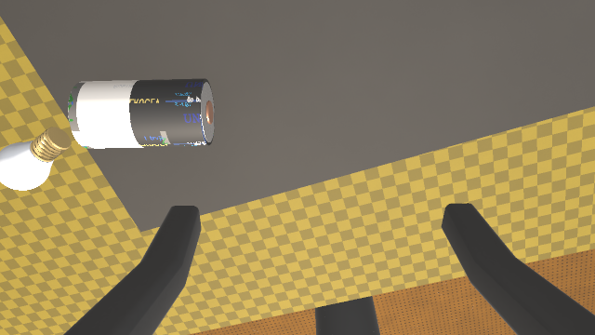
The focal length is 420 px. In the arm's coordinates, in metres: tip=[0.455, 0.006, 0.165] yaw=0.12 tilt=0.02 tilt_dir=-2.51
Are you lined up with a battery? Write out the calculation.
Battery: pixel (142, 113)
Spot straight below the gripper: (310, 87)
Gap right in the image ~ -0.078 m
Gap up in the image ~ -0.001 m
Image right, in the arm's axes = (cos(yaw), sin(yaw)) = (cos(0.12), sin(0.12)) = (0.993, 0.120)
Image up, in the arm's axes = (-sin(yaw), cos(yaw)) = (-0.120, 0.993)
Move = gap right * image right + gap up * image up = -0.078 * (0.993, 0.120) + (-0.001) * (-0.120, 0.993) = (-0.077, -0.010) m
Target = tip + move = (0.455, 0.006) + (-0.077, -0.010) = (0.378, -0.004) m
Distance to move = sqrt((-0.077)**2 + (-0.010)**2) = 0.078 m
Lined up (within 0.02 m)? 0.078 >= 0.02, so no
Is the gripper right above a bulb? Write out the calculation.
Bulb: pixel (32, 159)
Spot straight below the gripper: (310, 87)
Gap right in the image ~ -0.143 m
Gap up in the image ~ -0.031 m
Image right, in the arm's axes = (cos(yaw), sin(yaw)) = (cos(0.12), sin(0.12)) = (0.993, 0.120)
Image up, in the arm's axes = (-sin(yaw), cos(yaw)) = (-0.120, 0.993)
Move = gap right * image right + gap up * image up = -0.143 * (0.993, 0.120) + (-0.031) * (-0.120, 0.993) = (-0.138, -0.048) m
Target = tip + move = (0.455, 0.006) + (-0.138, -0.048) = (0.317, -0.042) m
Distance to move = sqrt((-0.138)**2 + (-0.048)**2) = 0.146 m
Lined up (within 0.02 m)? 0.146 >= 0.02, so no
